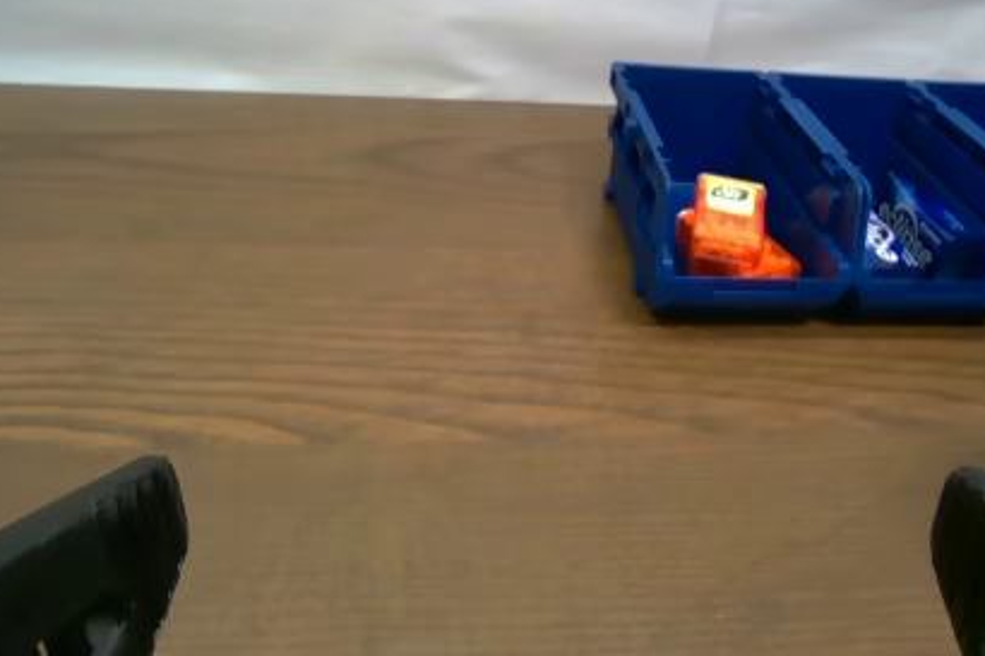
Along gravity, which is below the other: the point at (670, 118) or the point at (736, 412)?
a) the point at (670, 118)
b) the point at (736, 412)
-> b
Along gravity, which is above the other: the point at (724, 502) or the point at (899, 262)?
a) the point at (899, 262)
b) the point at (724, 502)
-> a
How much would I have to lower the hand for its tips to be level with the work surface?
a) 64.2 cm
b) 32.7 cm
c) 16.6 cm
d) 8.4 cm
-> c
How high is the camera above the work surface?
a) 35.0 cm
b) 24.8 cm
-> b
